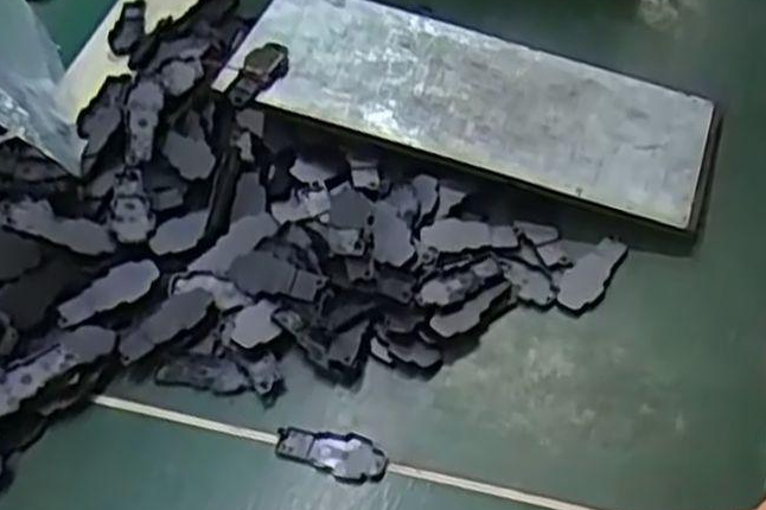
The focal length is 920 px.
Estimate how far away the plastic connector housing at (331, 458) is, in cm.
31.8
